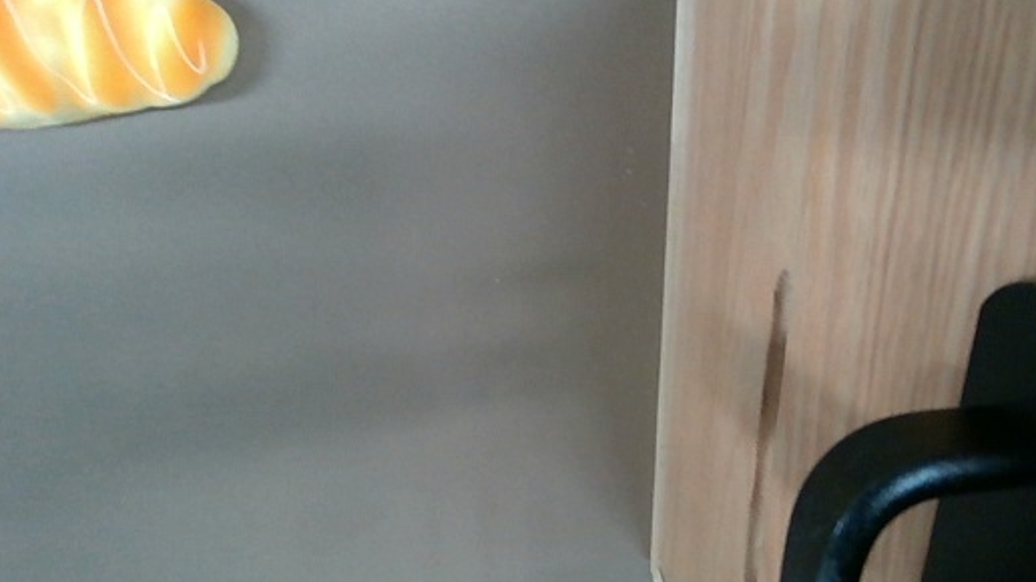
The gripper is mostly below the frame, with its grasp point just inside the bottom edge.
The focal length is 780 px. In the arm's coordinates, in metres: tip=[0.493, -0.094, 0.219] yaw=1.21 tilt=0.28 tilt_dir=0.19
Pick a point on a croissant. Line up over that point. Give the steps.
Croissant: at (83, 39)
Going straight down, the gripper lands at: (520, 252)
Error right in the picture ≈ -0.148 m
Error up in the picture ≈ 0.099 m
Picture right, in the arm's axes = (cos(yaw), sin(yaw)) = (cos(1.21), sin(1.21)) = (0.353, 0.936)
Picture up, in the arm's axes = (-sin(yaw), cos(yaw)) = (-0.936, 0.353)
Move = error right × picture right + error up × picture up = -0.148 × (0.353, 0.936) + 0.099 × (-0.936, 0.353) = (-0.145, -0.104) m
New position = tip + move = (0.493, -0.094) + (-0.145, -0.104) = (0.348, -0.198) m
Distance to move = √((-0.145)² + (-0.104)²) = 0.178 m
Already lined up (within 0.02 m)? 0.178 ≥ 0.02, so no
